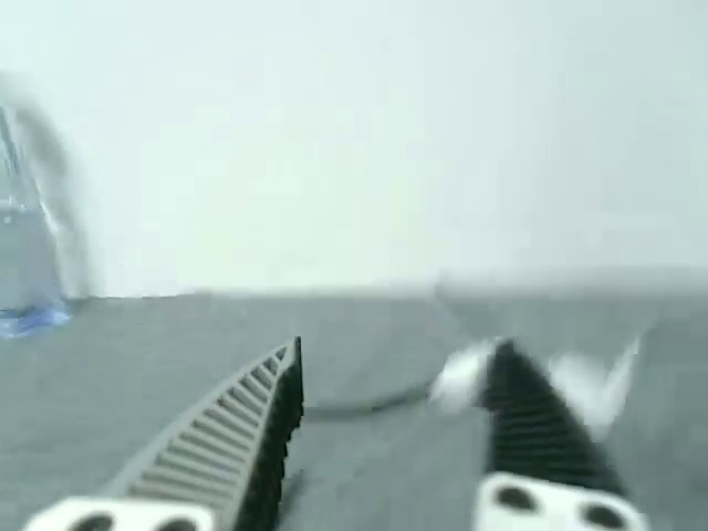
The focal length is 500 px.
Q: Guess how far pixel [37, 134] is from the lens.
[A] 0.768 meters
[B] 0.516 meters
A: [B] 0.516 meters
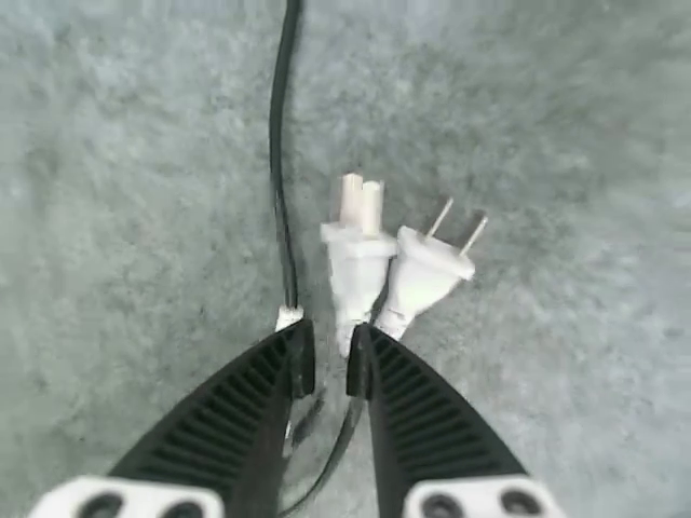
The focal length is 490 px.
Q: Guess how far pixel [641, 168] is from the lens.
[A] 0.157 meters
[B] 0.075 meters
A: [A] 0.157 meters
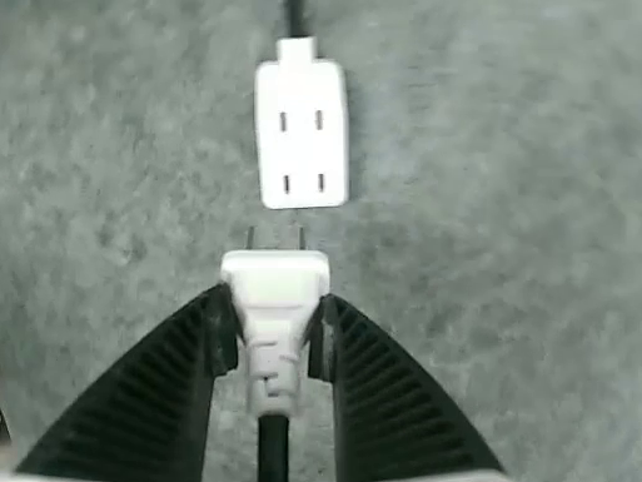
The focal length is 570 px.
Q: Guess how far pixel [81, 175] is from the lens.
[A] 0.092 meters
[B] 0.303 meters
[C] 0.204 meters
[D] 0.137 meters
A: [C] 0.204 meters
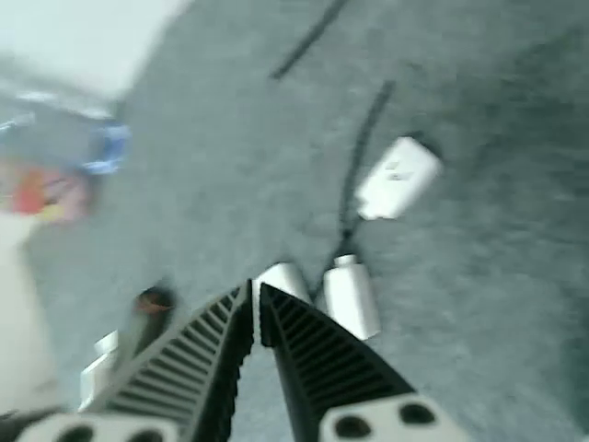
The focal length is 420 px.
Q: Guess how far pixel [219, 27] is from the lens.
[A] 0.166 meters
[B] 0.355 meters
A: [B] 0.355 meters
